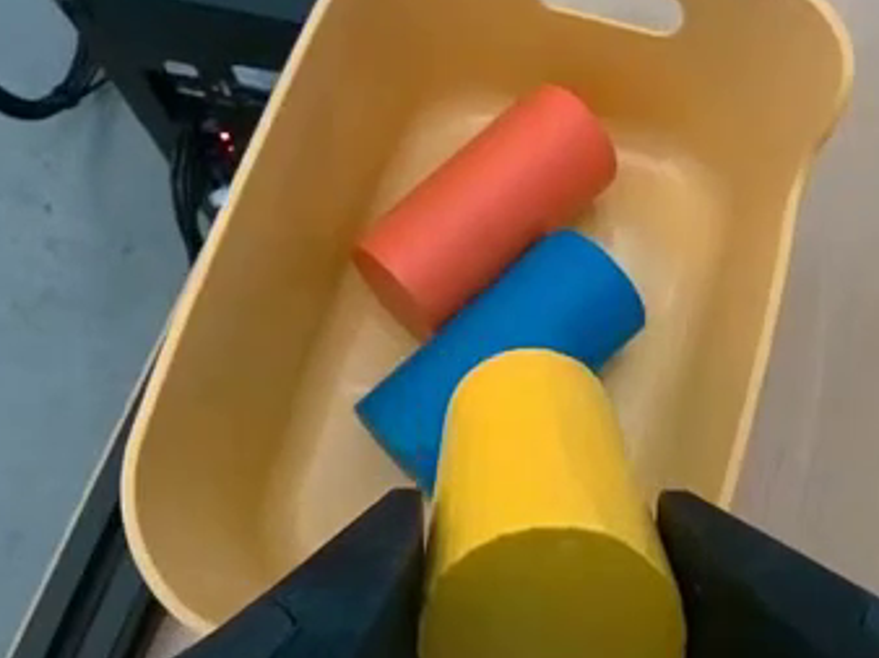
How wide must the gripper open to fit around the orange cylinder located at <487, 193>, in cm? Format: JSON
Answer: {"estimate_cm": 2.5}
Compute the real length of the orange cylinder located at <487, 193>. Report lengths in cm. Format: JSON
Answer: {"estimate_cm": 6.1}
how far away is the yellow cylinder located at <542, 555> from the camera in this shot
Report lengths in cm. Format: JSON
Answer: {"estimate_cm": 8.6}
